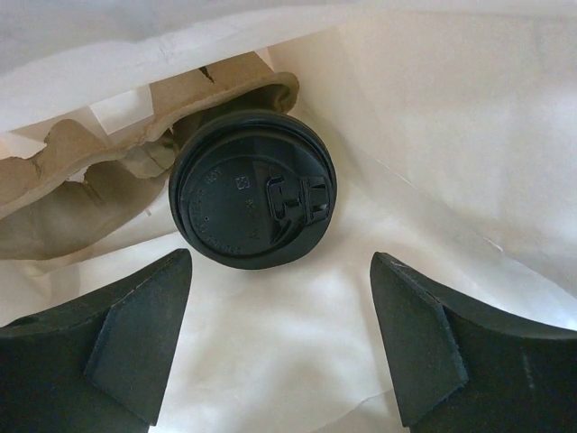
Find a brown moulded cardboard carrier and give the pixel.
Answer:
[99, 152]

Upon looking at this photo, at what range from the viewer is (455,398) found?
0.076 m

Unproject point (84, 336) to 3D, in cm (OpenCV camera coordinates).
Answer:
(-4.0, 2.4, 7.0)

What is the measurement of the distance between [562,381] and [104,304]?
9.2cm

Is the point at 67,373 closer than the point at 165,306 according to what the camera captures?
Yes

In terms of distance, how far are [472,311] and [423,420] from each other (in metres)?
0.034

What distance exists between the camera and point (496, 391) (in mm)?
63

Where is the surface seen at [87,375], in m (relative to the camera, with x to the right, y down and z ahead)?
(-0.040, 0.033, 0.072)

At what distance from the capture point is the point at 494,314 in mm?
82

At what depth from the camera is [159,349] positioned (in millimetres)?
112

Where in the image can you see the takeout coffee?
[252,189]

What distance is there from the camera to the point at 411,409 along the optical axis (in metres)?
0.102

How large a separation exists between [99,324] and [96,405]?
0.017m

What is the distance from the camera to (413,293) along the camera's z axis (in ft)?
0.328

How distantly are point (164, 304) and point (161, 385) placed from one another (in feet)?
0.086

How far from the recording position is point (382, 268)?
131 mm

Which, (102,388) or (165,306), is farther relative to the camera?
(165,306)

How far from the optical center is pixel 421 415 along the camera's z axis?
0.308 feet

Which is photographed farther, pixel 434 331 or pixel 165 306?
pixel 165 306
